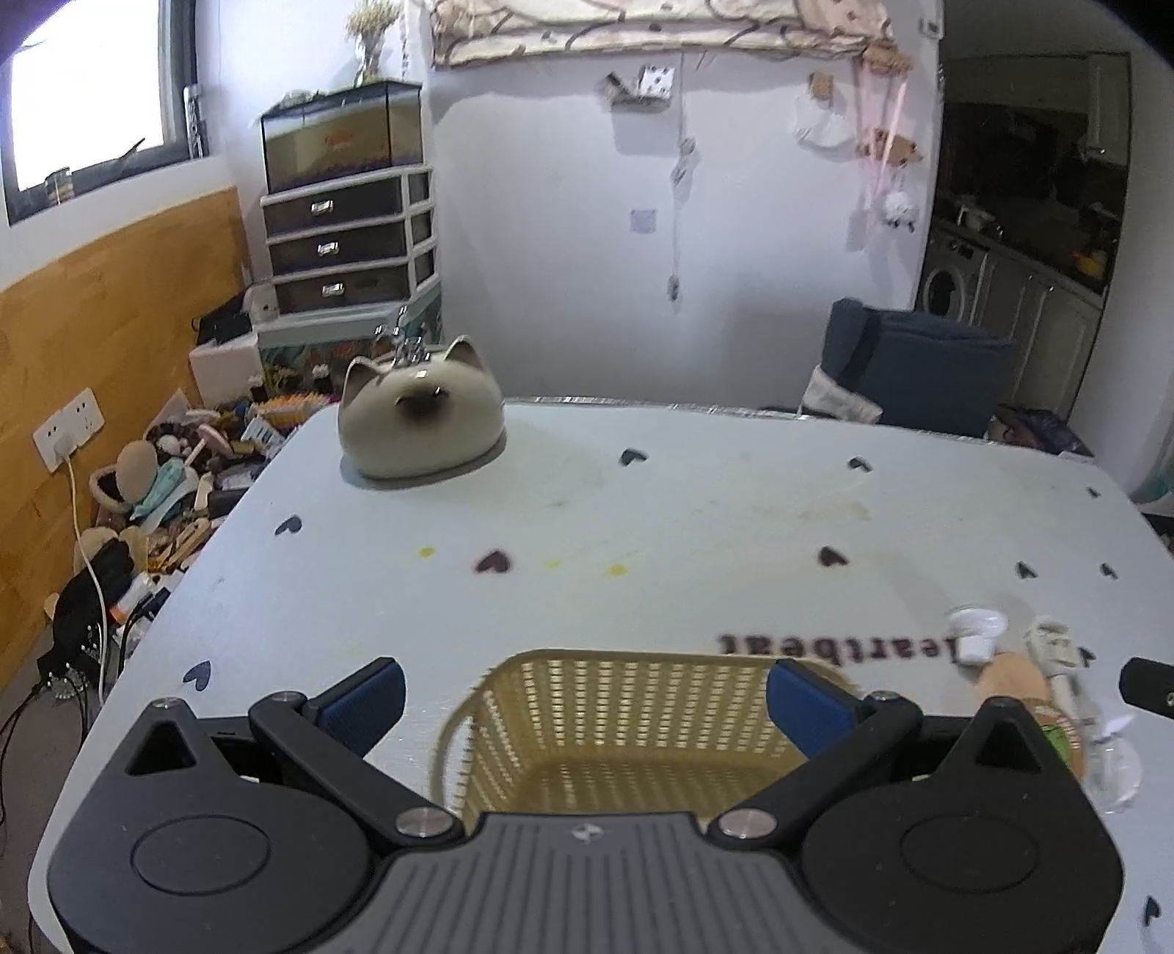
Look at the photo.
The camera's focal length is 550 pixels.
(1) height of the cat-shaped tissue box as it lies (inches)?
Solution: 4.2 in.
